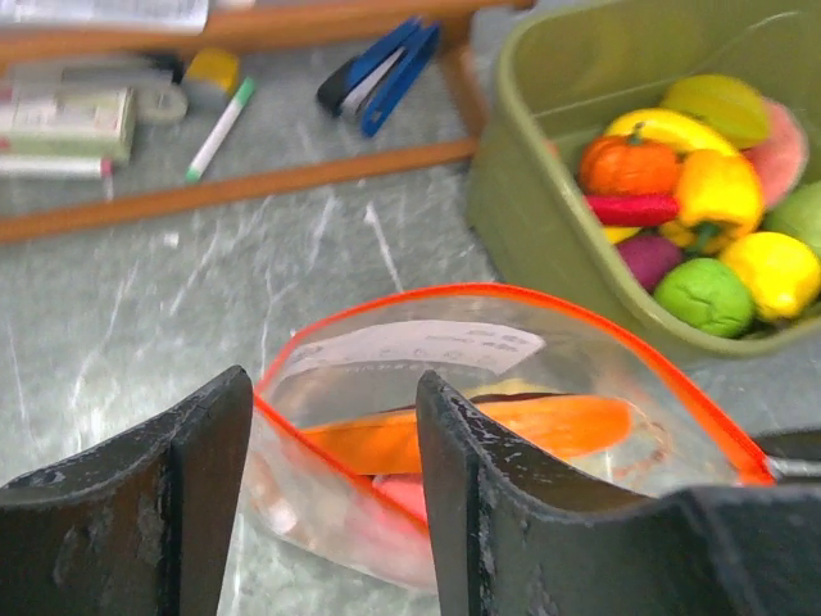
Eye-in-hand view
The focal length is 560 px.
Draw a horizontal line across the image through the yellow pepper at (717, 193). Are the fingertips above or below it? below
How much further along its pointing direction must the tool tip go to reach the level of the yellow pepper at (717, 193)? 28.4 cm
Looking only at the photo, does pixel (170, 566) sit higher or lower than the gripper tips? lower
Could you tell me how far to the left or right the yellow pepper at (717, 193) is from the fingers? right: 30.2 cm
